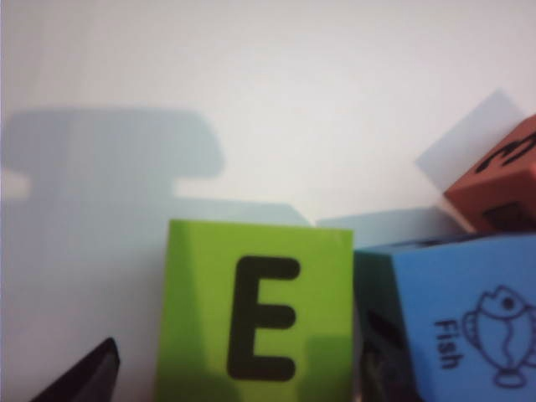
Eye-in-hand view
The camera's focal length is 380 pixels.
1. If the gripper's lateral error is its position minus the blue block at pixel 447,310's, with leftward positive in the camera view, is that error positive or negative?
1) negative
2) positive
2)
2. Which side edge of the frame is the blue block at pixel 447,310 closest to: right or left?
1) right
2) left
1)
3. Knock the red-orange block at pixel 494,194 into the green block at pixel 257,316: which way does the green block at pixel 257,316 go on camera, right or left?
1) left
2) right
1)
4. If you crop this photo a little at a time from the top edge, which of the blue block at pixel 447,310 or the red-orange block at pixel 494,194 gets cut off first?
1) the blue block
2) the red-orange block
2)
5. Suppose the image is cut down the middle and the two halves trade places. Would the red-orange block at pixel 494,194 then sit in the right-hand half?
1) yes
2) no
2)
